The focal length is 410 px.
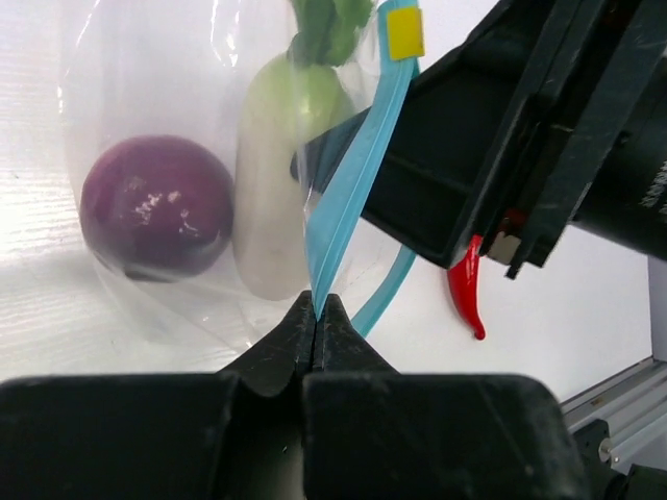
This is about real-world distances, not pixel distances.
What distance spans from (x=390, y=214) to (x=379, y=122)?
0.031 metres

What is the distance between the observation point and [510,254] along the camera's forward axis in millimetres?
126

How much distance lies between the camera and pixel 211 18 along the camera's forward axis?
0.275m

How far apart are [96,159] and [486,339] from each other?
373mm

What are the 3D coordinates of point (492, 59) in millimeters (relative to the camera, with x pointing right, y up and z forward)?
(44, 56, 114)

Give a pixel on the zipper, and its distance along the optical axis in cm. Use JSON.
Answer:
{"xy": [349, 182], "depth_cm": 13.9}

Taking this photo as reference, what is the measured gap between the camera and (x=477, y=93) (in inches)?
4.84

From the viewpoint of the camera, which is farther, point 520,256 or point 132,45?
point 132,45

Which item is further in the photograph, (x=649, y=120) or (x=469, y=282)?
(x=469, y=282)

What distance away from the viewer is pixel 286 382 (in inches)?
2.74

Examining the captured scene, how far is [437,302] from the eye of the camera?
1.253 feet

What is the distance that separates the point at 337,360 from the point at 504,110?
88mm

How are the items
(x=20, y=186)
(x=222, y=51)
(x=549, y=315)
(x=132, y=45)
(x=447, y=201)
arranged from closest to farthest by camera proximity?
(x=447, y=201) < (x=20, y=186) < (x=132, y=45) < (x=222, y=51) < (x=549, y=315)

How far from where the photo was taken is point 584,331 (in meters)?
0.504

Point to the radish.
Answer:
[279, 177]

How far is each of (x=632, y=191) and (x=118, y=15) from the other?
0.287m

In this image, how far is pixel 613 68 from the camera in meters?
0.100

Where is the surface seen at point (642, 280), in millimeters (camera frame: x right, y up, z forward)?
(433, -35, 571)

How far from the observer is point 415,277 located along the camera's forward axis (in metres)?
0.367
